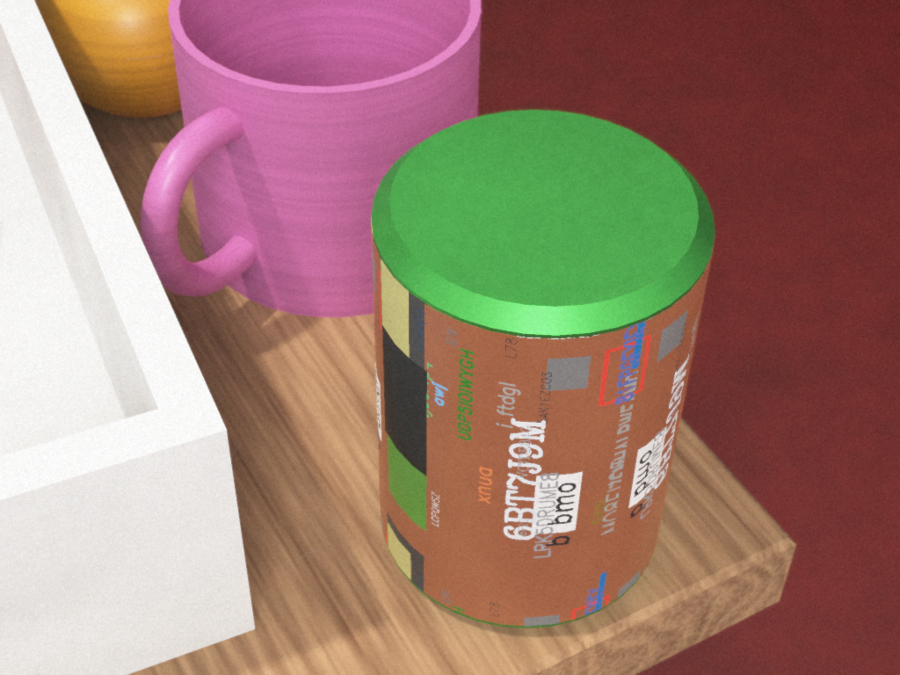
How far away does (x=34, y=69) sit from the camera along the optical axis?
0.397 metres

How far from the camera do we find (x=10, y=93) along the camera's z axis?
0.460 metres

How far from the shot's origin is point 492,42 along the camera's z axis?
1.915 m

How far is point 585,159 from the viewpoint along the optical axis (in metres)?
0.315

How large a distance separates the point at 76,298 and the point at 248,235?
6.0cm

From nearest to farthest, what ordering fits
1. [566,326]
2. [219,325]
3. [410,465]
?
[566,326] → [410,465] → [219,325]

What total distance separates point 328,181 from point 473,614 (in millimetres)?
128

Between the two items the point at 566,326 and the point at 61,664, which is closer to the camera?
the point at 566,326

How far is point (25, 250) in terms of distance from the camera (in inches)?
17.79

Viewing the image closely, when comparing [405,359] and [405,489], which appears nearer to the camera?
[405,359]

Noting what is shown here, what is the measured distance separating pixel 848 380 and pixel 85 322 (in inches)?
46.16

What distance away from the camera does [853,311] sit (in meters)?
1.551

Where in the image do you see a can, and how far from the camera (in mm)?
(532, 359), 286 mm

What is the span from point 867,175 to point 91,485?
1554 mm

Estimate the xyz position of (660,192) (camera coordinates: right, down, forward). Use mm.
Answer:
(45, -31, 307)

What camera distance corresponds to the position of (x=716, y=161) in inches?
68.39

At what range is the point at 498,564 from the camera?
33.6cm

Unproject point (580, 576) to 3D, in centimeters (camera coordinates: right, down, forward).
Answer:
(3.1, 5.7, 34.1)
